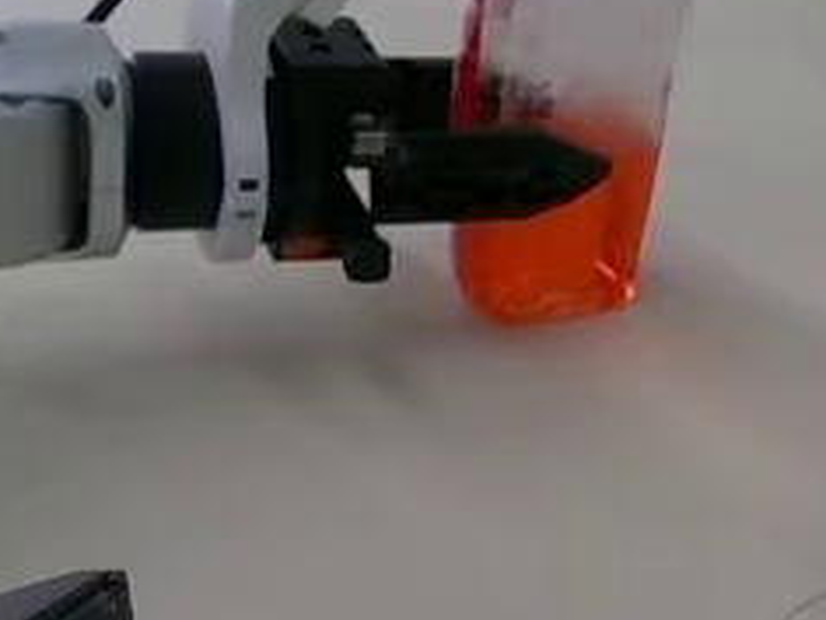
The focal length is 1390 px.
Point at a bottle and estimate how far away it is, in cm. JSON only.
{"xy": [579, 12], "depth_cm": 36.9}
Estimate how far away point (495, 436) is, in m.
0.39
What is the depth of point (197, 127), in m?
0.36
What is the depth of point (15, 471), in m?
0.37
